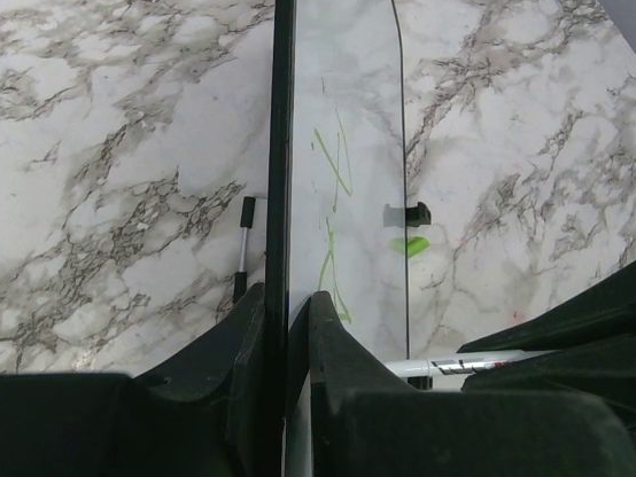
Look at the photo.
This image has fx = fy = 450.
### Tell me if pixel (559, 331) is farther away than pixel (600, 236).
No

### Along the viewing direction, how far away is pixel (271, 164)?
0.128 meters

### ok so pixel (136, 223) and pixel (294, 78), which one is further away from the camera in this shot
Pixel (136, 223)

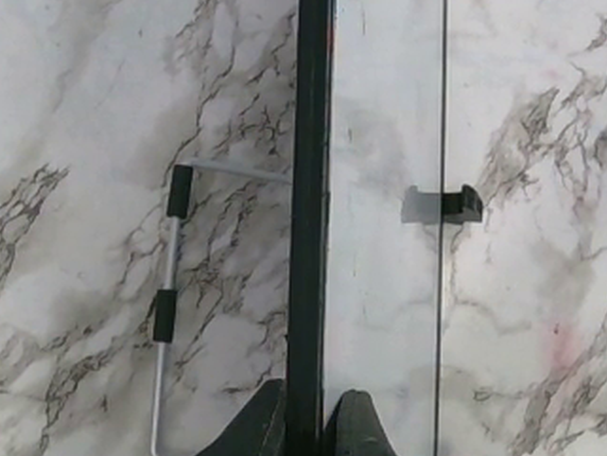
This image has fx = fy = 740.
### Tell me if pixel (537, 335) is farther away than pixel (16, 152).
Yes

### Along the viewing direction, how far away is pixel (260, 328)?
0.389 meters

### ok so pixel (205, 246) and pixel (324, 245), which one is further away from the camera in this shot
Pixel (205, 246)

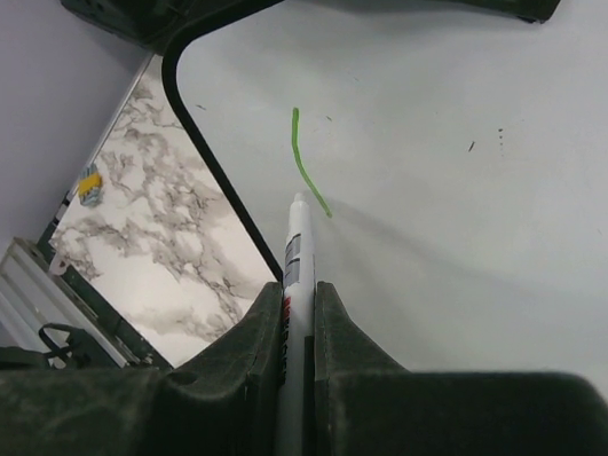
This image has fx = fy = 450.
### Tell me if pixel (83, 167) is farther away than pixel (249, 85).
Yes

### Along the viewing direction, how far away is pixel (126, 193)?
0.543 meters

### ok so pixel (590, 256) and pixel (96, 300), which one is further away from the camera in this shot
Pixel (96, 300)

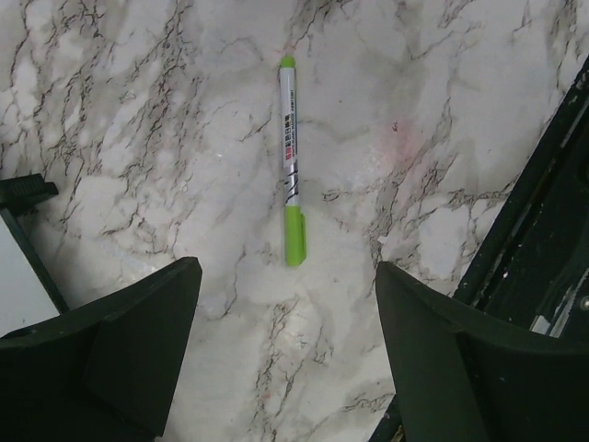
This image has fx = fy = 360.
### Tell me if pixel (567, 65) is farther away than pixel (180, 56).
Yes

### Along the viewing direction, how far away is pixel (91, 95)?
0.234 meters

